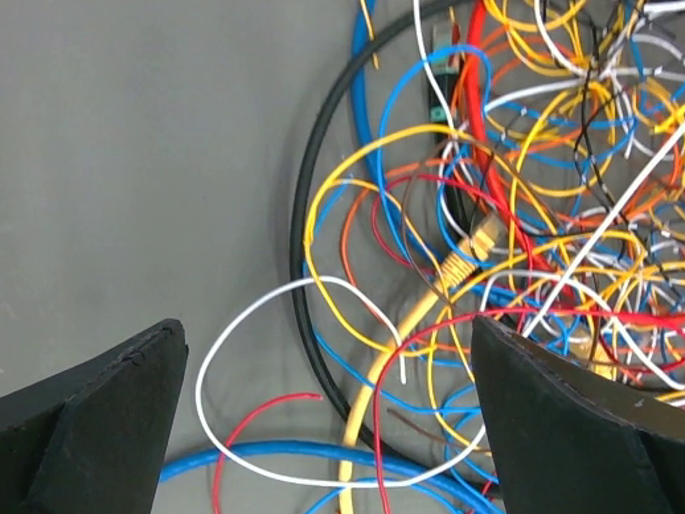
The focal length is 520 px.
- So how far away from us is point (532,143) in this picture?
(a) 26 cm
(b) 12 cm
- a
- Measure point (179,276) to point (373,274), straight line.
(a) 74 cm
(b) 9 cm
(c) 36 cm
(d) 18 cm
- b
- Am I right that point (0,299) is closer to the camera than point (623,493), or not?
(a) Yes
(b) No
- b
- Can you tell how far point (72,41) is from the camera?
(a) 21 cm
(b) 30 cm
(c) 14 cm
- a
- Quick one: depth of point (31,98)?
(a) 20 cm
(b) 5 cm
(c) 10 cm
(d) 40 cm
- a
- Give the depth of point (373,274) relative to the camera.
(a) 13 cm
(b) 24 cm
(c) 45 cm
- b
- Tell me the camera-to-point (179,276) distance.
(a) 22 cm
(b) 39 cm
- a
